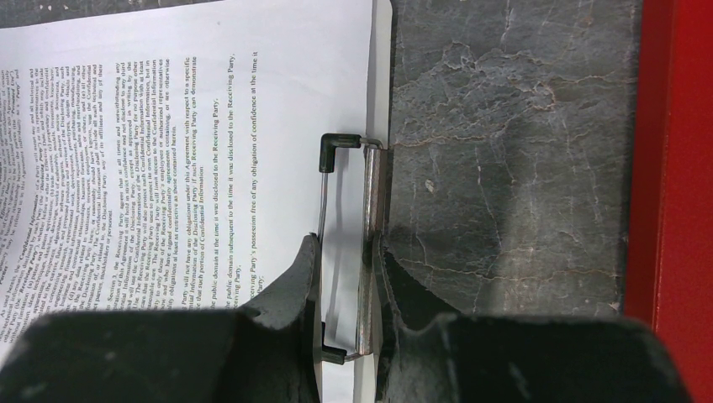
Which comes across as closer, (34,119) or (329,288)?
(329,288)

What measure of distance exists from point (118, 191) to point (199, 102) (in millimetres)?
73

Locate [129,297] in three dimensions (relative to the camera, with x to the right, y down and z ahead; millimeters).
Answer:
(-123, 52, 198)

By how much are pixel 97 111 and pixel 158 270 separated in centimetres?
9.9

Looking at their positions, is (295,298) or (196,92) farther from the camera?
(196,92)

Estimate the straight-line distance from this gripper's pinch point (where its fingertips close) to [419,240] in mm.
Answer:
29

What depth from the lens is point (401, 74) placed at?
0.15 m

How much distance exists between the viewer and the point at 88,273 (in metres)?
0.21

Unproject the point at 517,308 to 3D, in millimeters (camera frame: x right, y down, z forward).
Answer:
(64, 41, 142)

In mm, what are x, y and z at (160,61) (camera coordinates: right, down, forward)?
(-102, -74, 189)

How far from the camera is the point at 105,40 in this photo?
0.659ft

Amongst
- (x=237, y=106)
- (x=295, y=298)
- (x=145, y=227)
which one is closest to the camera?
(x=295, y=298)

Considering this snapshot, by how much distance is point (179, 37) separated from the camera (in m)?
0.18

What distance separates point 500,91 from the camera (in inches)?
5.45

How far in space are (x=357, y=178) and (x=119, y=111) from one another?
146 millimetres

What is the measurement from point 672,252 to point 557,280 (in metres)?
0.04

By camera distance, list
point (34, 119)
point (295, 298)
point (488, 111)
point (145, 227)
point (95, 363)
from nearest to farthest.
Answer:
point (95, 363) < point (295, 298) < point (488, 111) < point (145, 227) < point (34, 119)

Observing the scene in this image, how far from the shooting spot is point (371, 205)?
6.05 inches

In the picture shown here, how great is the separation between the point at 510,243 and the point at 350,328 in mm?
76

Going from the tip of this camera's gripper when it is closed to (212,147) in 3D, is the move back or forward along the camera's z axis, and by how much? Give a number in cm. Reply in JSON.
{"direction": "forward", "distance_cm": 3.2}

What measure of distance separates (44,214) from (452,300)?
244mm

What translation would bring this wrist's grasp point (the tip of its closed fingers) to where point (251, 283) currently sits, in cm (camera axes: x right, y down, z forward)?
(-4.9, 2.3, 2.9)

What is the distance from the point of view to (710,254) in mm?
104

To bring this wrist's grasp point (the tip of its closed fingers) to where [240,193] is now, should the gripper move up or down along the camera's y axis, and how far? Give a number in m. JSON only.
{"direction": "up", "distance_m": 0.021}

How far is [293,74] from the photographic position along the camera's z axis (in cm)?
16.3

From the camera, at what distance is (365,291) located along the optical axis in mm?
156

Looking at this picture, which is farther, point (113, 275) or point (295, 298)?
point (113, 275)
